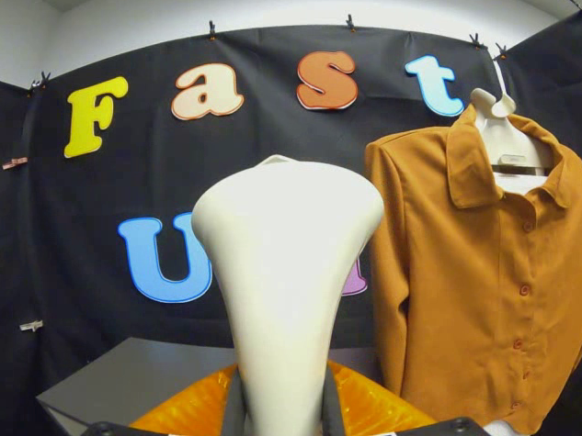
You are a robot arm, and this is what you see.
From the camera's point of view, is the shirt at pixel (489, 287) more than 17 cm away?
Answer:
Yes
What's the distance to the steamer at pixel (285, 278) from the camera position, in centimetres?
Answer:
11.6 cm
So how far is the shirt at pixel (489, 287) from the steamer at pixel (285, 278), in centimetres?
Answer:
34.5 cm
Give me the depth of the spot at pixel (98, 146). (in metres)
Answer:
0.875 m
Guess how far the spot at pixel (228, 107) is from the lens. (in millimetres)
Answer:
897 mm
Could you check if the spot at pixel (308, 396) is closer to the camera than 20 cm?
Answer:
Yes
